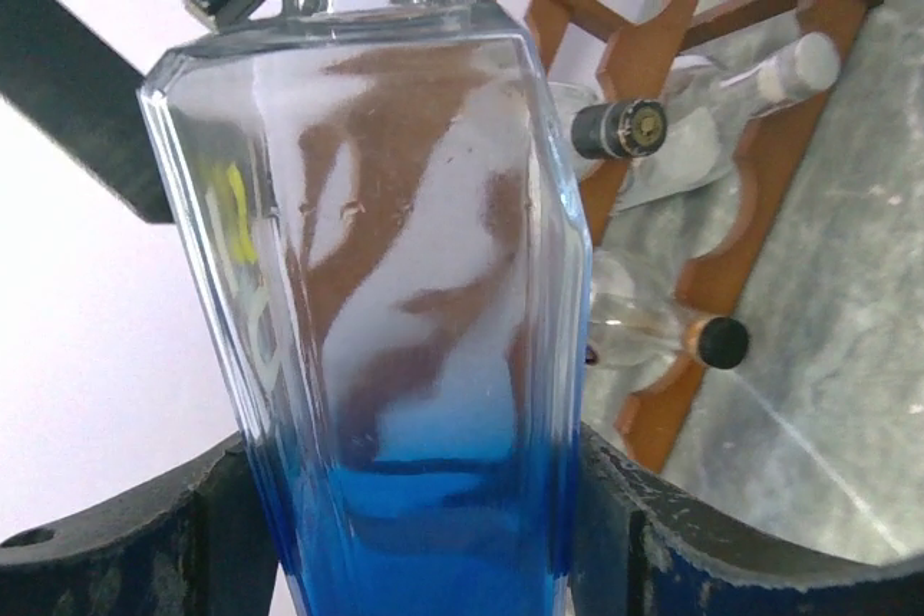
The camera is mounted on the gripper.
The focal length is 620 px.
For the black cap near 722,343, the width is 1.1 inches.
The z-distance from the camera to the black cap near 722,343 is 13.2 inches.
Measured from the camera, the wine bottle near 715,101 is 16.2 inches away.
